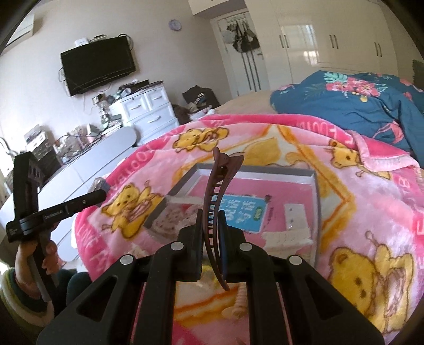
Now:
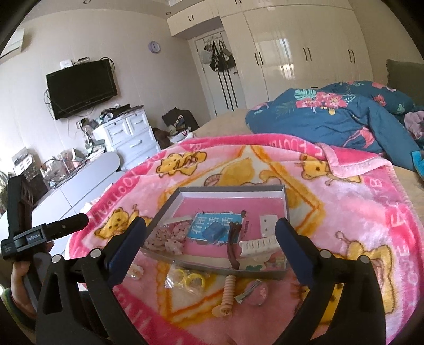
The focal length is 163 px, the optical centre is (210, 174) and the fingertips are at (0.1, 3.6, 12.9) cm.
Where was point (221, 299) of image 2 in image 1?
[234, 300]
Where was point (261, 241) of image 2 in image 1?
[289, 234]
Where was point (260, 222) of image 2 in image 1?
[285, 211]
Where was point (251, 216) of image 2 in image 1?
[276, 203]
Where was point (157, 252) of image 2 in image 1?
[165, 236]
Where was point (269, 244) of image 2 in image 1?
[297, 238]
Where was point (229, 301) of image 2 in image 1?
[243, 303]
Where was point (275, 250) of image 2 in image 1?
[302, 247]
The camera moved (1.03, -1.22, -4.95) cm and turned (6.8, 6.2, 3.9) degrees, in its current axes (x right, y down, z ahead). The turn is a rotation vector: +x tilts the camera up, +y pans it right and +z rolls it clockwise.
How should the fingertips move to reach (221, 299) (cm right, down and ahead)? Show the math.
In image 1: (234, 300)
Lens distortion: too large to triangulate
Depth by eye ~ 20.9 cm
Right of the camera ~ 1.7 cm
Down from the camera ~ 20.6 cm
Offset = (right, down, depth) - fingertips = (1.7, 20.6, 20.9) - (0.1, 3.6, 12.9) = (1.6, 17.0, 8.0) cm
Between the fingers? no
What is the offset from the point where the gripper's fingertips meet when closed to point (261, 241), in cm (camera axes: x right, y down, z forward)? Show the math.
In image 1: (289, 234)
Lens distortion: too large to triangulate
Depth by eye ~ 25.7 cm
Right of the camera ~ 8.9 cm
Down from the camera ~ 11.6 cm
Offset = (right, down, depth) - fingertips = (8.9, 11.6, 25.7) - (0.1, 3.6, 12.9) = (8.8, 8.0, 12.8) cm
Between the fingers? no
